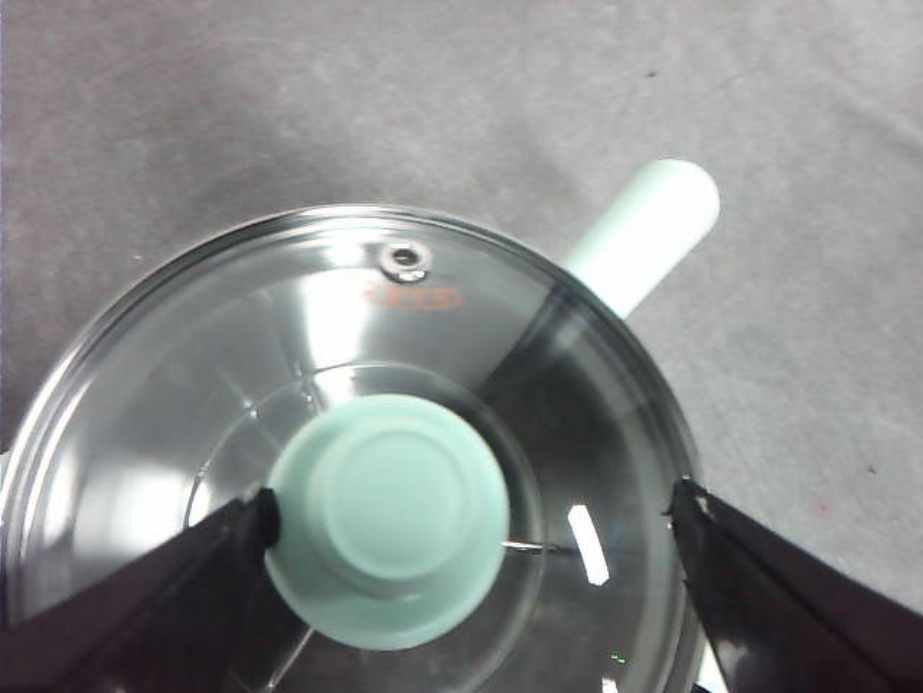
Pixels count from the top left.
Not the length, the width: how wide is the knob at (387,519)? [cm]
4.3 centimetres
What's the distance from my viewpoint to the knob at (387,519)? [cm]
11.3 centimetres
